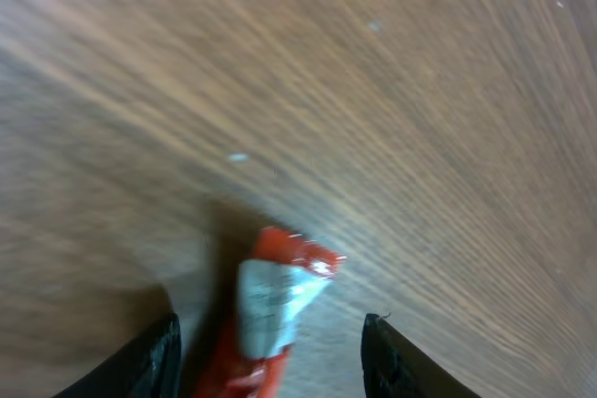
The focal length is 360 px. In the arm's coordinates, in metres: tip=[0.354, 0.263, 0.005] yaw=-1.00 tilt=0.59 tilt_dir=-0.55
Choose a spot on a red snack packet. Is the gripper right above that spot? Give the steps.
Red snack packet: at (272, 304)
Where the gripper would land: (270, 329)
Error right in the image ~ 0.000 m
Error up in the image ~ 0.007 m
Image right, in the arm's axes = (cos(yaw), sin(yaw)) = (cos(-1.00), sin(-1.00)) = (0.540, -0.841)
Image up, in the arm's axes = (-sin(yaw), cos(yaw)) = (0.841, 0.540)
Move = error right * image right + error up * image up = 0.000 * (0.540, -0.841) + 0.007 * (0.841, 0.540) = (0.006, 0.004) m
Goal = tip + move = (0.354, 0.263) + (0.006, 0.004) = (0.360, 0.267) m
Length of the move = sqrt(0.006**2 + 0.004**2) = 0.007 m
Lined up (within 0.02 m)? 0.007 < 0.02, so yes
